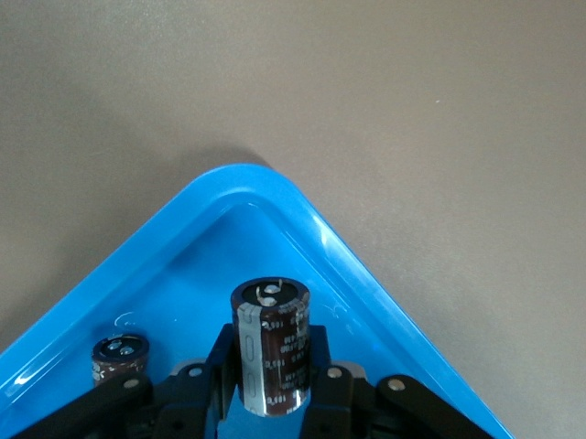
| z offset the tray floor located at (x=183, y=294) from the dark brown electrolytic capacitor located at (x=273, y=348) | 8.1 centimeters |
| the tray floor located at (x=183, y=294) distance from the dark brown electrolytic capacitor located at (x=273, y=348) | 9.9 centimeters |
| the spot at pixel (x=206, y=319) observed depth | 21.2 centimeters |
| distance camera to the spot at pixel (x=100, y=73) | 17.8 centimeters |
